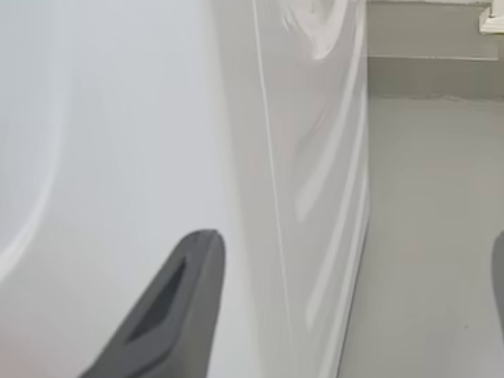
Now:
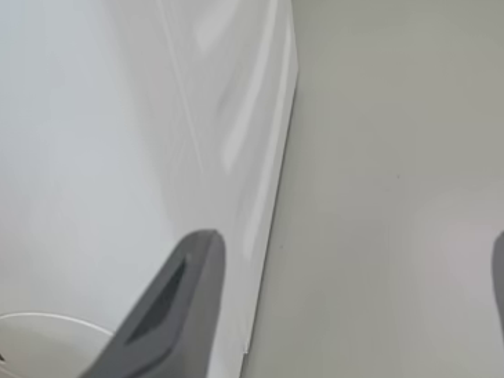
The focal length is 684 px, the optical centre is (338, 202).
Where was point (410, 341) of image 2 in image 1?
out of view
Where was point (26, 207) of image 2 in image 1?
hidden
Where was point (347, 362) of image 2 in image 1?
out of view
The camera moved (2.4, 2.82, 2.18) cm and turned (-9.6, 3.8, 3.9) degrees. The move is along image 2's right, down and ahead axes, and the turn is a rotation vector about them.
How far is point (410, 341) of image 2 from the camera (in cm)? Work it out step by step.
Same point in image 1: out of view, so can't triangulate
Estimated depth ≈ 49.4 cm
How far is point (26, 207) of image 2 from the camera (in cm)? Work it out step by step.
Same point in image 1: hidden, so can't triangulate
Estimated depth ≈ 32.9 cm
